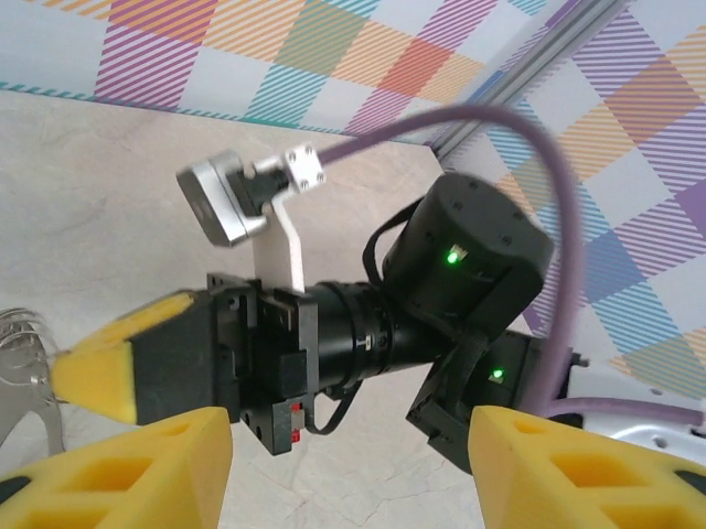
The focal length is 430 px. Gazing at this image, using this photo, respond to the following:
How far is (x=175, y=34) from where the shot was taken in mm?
425

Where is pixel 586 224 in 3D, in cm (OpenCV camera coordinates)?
(38.3, -6.7, 68.7)

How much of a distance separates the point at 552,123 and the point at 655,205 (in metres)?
0.204

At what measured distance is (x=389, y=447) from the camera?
1.422 ft

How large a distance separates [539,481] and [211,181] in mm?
173

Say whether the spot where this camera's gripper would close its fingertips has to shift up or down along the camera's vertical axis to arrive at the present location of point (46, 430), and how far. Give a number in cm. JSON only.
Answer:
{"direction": "down", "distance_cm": 7.2}

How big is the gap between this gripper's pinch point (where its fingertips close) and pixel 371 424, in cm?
36.5

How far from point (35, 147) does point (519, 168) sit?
0.695m

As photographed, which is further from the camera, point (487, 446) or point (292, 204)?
point (292, 204)

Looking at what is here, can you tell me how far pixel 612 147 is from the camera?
65.0 centimetres

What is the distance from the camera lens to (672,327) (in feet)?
2.021

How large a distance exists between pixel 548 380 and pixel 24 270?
36.4cm

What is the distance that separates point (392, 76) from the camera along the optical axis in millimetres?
617

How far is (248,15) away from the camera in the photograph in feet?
1.443

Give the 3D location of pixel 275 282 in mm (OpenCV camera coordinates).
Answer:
(-36, 8, 219)

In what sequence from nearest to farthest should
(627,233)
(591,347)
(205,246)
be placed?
1. (205,246)
2. (627,233)
3. (591,347)

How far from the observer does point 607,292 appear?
0.675m

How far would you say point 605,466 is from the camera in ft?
0.229

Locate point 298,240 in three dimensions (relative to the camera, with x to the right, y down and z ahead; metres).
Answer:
(-0.023, -0.012, 0.206)

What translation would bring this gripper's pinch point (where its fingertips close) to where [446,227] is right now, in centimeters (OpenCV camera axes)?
(4.4, -5.2, 10.1)

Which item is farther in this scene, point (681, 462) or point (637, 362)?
point (637, 362)

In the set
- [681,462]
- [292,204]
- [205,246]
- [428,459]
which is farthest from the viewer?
[292,204]

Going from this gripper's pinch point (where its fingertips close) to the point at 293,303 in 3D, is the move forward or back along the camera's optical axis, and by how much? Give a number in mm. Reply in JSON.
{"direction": "forward", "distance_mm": 92}

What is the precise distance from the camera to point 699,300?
1.939ft

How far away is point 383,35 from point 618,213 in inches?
17.22

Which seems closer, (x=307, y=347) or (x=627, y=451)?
(x=627, y=451)

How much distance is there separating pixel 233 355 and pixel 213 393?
0.061 feet
